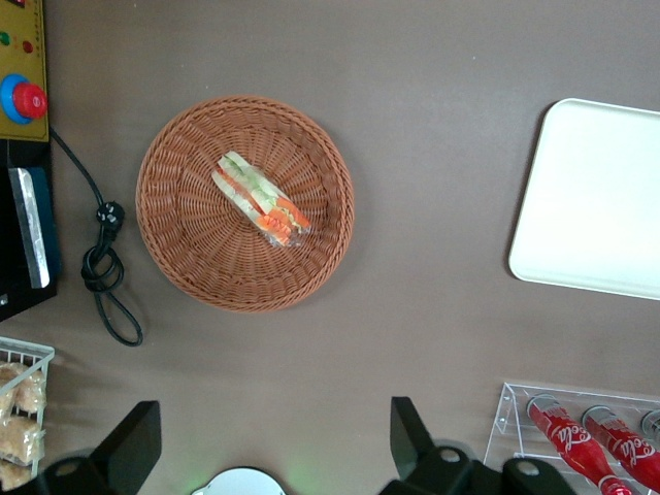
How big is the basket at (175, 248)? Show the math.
Actual span ~ 29.0 cm
Opposite edges: (136, 204), (354, 204)
Span in pixels = 354 - 136 = 218 px
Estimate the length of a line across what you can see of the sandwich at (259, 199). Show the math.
Actual span ~ 5.3 cm
Opposite edges: (245, 213), (274, 186)
Span in pixels = sqrt((274 - 245)**2 + (213 - 186)**2) = 40 px
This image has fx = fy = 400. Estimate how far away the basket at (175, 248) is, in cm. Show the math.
Distance = focal length * actual span / span in pixels = 400 * 29.0 / 218 = 53.2 cm
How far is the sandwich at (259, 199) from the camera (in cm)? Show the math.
Distance = focal length * actual span / span in pixels = 400 * 5.3 / 40 = 53.0 cm
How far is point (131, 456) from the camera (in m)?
0.12
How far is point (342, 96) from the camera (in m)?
0.56
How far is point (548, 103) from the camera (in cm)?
56.4
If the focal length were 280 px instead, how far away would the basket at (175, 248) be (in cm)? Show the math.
Distance = focal length * actual span / span in pixels = 280 * 29.0 / 218 = 37.2 cm
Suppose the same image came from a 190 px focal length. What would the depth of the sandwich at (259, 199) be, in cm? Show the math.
Distance = focal length * actual span / span in pixels = 190 * 5.3 / 40 = 25.2 cm
